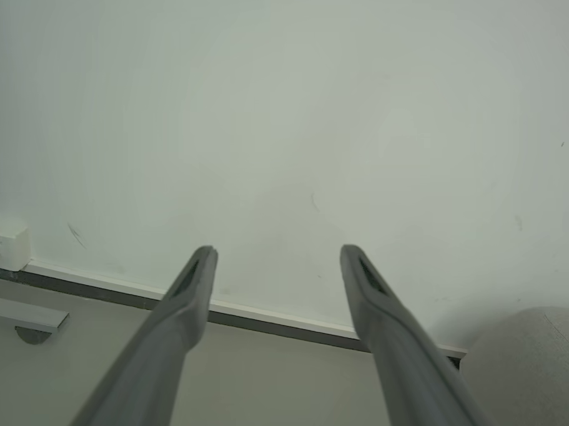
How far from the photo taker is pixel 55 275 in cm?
64.4

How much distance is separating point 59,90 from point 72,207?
223 mm

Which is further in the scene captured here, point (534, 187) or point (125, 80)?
point (534, 187)

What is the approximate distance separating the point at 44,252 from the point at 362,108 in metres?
0.720

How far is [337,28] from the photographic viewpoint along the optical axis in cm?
47.5

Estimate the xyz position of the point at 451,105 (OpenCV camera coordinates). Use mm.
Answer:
(279, -181, 526)

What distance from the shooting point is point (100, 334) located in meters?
0.613

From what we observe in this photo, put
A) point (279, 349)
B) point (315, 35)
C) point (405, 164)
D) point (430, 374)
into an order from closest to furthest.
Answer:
point (430, 374) → point (315, 35) → point (405, 164) → point (279, 349)

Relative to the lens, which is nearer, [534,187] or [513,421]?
[513,421]

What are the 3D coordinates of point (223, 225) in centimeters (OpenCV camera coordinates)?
(-12.5, 2.5, 61.6)

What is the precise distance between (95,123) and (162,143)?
12.0 centimetres

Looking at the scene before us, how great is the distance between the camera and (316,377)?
0.675m

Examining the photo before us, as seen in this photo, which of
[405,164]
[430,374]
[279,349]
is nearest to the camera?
[430,374]

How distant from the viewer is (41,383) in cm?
49.1

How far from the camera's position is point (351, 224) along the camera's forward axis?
0.622 meters

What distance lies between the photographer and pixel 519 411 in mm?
497

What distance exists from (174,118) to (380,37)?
0.356 metres

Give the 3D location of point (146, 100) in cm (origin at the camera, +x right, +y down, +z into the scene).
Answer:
(-23.4, -19.2, 51.1)

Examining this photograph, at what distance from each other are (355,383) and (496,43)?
71.0cm

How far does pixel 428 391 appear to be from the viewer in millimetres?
57

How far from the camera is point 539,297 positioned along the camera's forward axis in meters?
0.718

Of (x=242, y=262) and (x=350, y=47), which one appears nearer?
(x=350, y=47)

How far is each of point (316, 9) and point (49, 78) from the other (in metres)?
0.449
